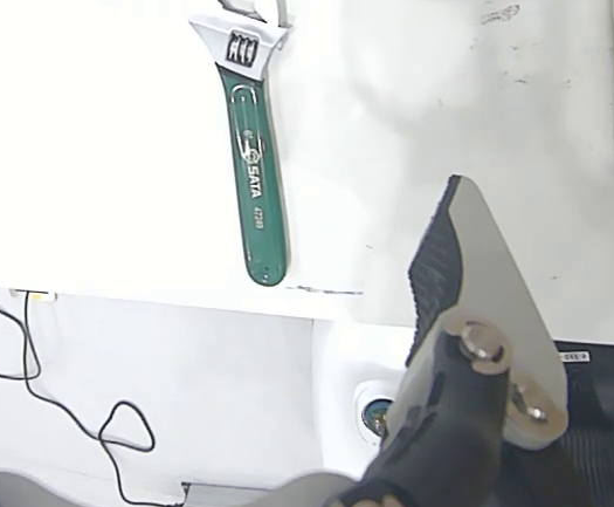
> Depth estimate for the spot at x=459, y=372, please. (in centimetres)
9.5 centimetres
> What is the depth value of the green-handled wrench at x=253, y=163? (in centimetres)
25.5 centimetres
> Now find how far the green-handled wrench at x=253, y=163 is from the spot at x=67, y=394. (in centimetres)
120.2 centimetres
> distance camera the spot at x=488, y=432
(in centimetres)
8.8 centimetres
